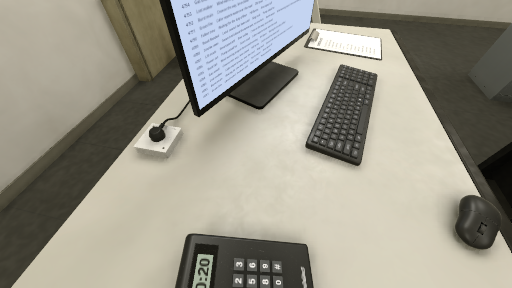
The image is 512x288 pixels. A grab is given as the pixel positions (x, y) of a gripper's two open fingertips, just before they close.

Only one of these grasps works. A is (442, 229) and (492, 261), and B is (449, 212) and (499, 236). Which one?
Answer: B

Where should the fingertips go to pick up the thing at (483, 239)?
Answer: [[448, 211], [499, 237]]

